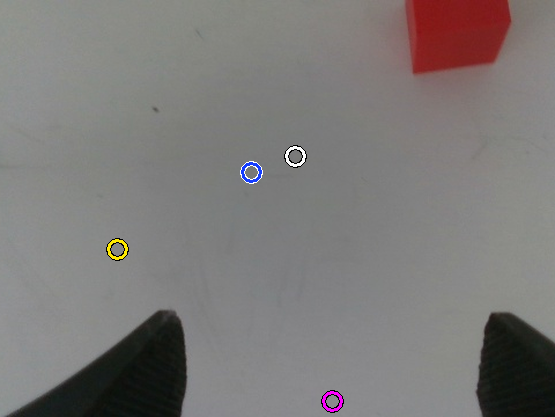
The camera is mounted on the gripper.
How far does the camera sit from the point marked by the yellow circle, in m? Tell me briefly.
0.346 m from the camera.
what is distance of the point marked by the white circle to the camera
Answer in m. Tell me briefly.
About 0.332 m from the camera.
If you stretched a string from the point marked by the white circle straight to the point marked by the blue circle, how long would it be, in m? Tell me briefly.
Looks like 0.030 m.
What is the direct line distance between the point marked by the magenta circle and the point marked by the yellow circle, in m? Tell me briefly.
Estimated: 0.166 m.
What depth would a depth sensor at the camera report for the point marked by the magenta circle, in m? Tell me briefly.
0.310 m from the camera.
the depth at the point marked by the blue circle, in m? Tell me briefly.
0.335 m, roughly.
